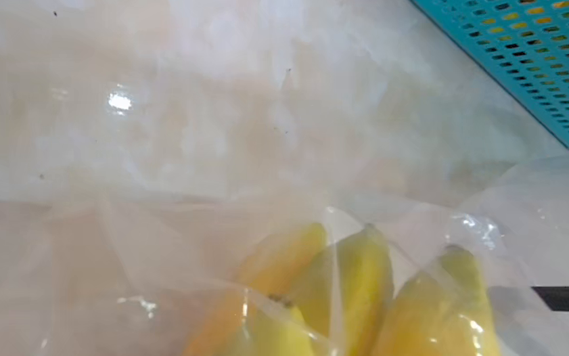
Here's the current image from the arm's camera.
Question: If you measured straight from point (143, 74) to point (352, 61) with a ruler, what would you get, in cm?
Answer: 14.8cm.

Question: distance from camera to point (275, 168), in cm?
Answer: 24.4cm.

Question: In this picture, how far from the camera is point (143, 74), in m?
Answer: 0.197m.

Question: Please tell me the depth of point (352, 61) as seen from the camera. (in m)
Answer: 0.302m.

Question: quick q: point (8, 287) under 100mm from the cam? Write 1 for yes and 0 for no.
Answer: 0

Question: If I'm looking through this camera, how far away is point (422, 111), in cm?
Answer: 34.8cm.

